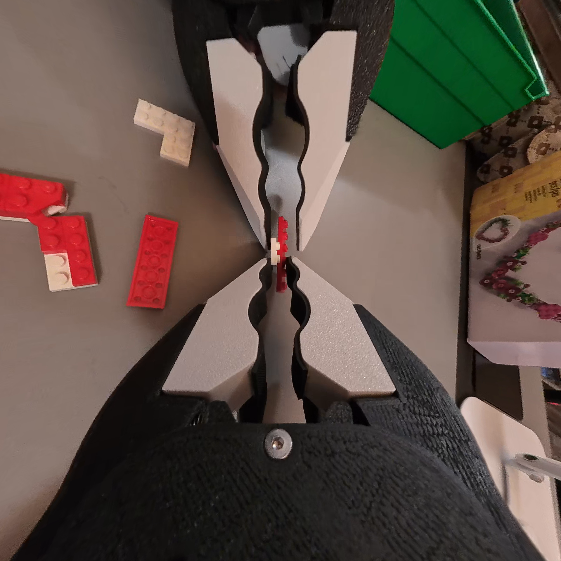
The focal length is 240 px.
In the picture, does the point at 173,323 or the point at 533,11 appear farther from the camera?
the point at 533,11

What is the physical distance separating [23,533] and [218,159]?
192 mm

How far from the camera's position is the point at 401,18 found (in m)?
0.201

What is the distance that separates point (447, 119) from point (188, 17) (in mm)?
319

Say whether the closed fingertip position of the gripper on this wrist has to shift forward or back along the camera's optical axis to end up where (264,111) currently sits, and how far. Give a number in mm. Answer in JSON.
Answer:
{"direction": "back", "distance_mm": 33}

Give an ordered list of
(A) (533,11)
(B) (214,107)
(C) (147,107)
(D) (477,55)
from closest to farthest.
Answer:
1. (B) (214,107)
2. (C) (147,107)
3. (D) (477,55)
4. (A) (533,11)

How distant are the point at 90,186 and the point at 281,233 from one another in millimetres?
101

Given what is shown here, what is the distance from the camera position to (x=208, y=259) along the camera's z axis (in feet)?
0.455

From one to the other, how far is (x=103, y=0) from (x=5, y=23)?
0.198ft

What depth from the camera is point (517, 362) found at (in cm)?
24.3

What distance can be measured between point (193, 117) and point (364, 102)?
0.364ft

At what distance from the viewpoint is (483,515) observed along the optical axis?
42 mm

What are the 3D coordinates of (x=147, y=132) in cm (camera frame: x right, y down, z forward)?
(-7.9, -8.8, 14.0)

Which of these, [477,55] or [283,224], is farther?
[477,55]

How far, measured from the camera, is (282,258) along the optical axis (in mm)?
142

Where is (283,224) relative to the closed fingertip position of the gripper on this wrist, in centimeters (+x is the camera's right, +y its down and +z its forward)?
(0.2, -2.1, -0.9)

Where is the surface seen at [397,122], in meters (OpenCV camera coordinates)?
(0.147, -0.198, 0.294)

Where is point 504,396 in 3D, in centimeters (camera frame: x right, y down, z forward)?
(24.5, 12.7, 25.7)

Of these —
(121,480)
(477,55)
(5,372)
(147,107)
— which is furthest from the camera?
(477,55)

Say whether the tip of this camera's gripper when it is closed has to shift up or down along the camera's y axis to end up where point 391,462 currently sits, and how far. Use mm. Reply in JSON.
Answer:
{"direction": "down", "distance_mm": 50}

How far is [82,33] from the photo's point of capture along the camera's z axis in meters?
0.135

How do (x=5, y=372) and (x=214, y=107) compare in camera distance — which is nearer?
(x=5, y=372)

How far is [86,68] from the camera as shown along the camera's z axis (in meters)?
0.132

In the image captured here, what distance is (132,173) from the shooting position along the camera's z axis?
130 millimetres

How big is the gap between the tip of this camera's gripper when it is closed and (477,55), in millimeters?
281

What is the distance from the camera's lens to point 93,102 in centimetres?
12.9
